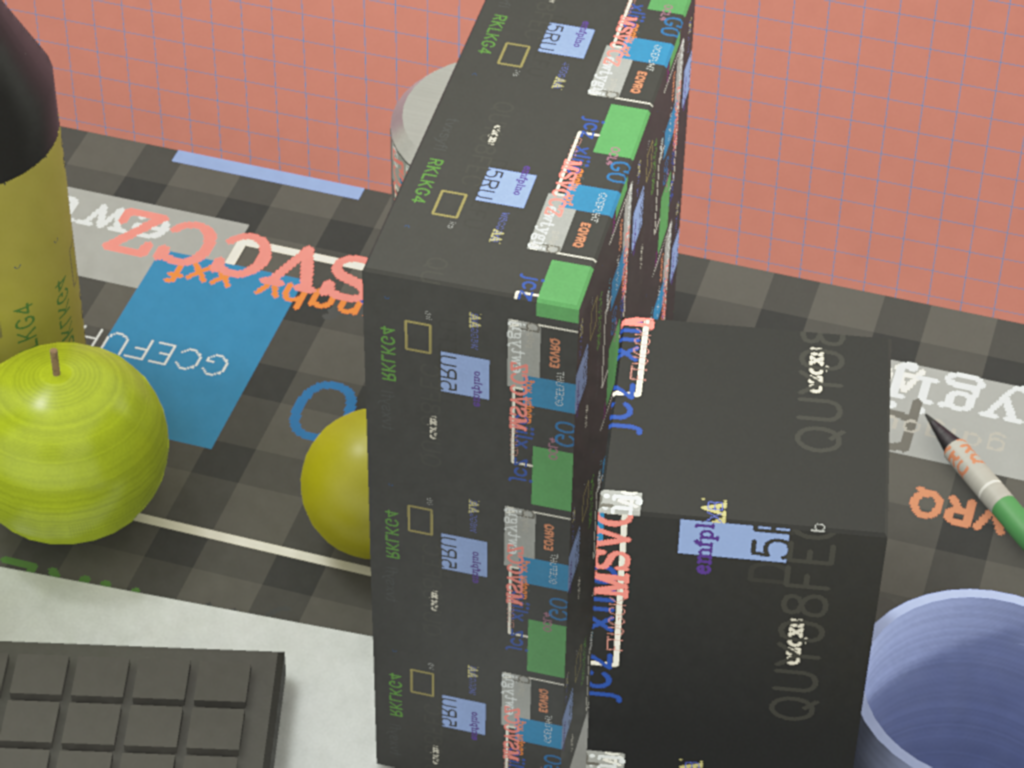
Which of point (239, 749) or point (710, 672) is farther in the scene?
point (239, 749)

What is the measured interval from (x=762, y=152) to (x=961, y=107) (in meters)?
0.09

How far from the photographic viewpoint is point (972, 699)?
0.83 metres

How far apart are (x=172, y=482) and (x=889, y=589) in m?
0.24

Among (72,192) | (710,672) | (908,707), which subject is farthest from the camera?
(72,192)

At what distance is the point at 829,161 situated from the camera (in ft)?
4.06

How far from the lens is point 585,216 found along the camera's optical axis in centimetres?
75.6

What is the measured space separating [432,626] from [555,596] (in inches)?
1.70

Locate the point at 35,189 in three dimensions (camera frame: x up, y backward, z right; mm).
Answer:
(62, -911, -153)

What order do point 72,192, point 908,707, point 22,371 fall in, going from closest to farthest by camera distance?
point 908,707 → point 22,371 → point 72,192

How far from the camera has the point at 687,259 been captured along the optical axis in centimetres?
105.8

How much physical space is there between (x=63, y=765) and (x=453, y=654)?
125 millimetres

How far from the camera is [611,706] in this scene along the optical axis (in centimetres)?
73.1

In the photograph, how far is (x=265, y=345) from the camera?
3.347 feet

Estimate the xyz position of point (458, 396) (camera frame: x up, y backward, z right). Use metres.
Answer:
(-0.003, -0.762, -0.014)

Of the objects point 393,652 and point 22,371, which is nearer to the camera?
point 393,652

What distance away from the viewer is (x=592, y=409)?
0.79 metres

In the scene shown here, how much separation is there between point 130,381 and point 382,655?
14.4 centimetres

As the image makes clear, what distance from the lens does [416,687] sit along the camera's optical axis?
2.780 feet

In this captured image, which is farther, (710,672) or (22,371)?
(22,371)

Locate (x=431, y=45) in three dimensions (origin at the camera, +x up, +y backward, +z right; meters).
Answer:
(0.151, -1.262, -0.036)

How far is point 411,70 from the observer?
1.27 metres

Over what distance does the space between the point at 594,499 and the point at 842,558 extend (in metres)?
0.15
